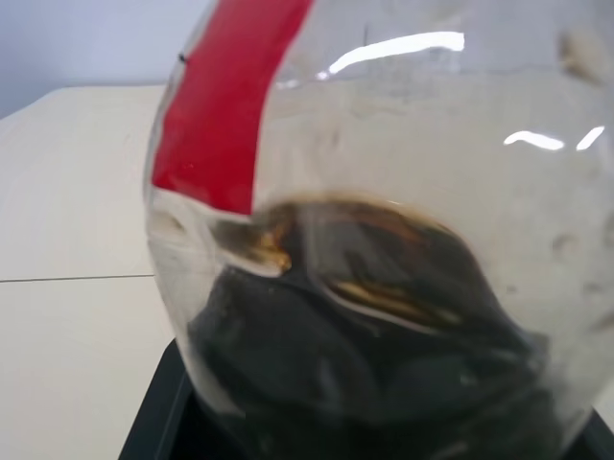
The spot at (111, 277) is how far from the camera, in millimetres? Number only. 185
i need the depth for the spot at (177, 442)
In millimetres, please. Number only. 58
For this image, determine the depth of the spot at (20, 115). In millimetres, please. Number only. 422
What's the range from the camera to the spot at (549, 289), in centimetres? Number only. 15.3
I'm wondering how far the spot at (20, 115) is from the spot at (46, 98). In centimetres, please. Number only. 6.2
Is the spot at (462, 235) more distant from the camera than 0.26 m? No.
